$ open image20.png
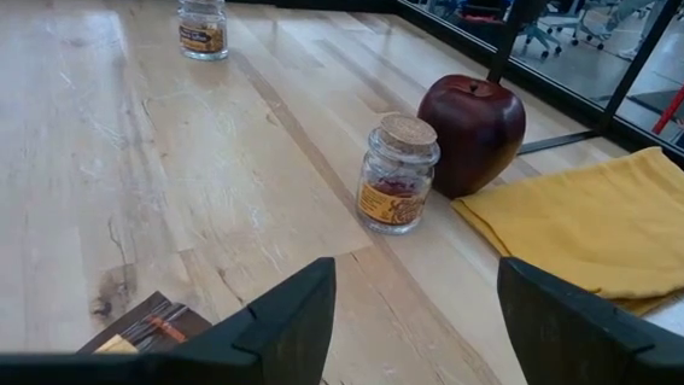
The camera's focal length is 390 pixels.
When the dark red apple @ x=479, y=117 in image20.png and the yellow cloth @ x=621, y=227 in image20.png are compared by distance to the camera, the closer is the dark red apple.
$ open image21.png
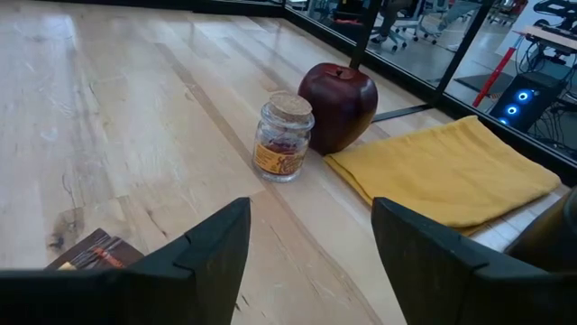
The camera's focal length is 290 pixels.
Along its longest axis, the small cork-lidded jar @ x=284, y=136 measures 2.7 inches.
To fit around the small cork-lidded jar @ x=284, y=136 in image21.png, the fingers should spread 1.6 inches.
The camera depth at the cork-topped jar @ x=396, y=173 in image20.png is 8.1 inches.
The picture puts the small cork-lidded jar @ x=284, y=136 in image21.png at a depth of 8.1 inches.
